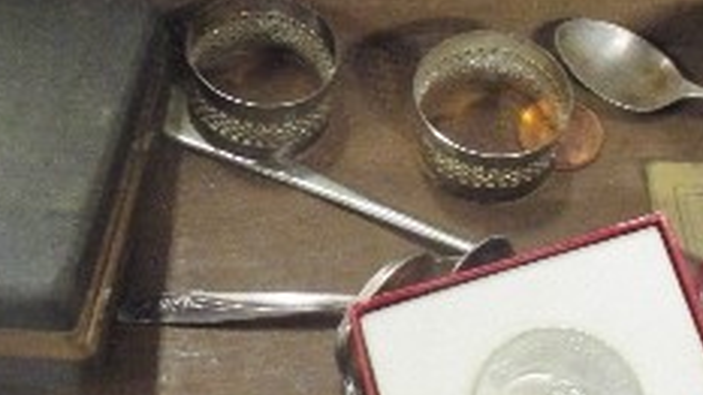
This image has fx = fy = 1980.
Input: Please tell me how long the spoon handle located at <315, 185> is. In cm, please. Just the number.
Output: 8.8
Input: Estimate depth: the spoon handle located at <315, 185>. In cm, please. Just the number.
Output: 52.6
